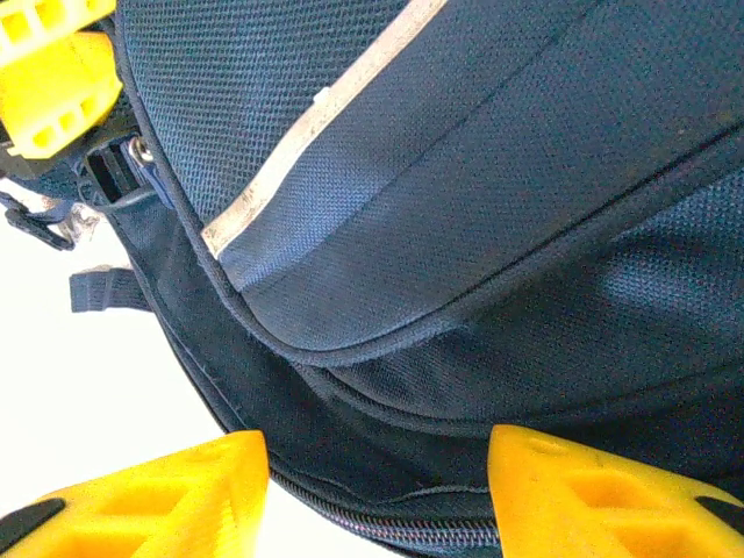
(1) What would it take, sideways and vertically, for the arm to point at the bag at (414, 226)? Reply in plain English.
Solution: 0.7 centimeters to the right and 4.4 centimeters up to line up with the bag.
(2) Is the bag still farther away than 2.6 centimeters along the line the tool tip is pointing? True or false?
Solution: false
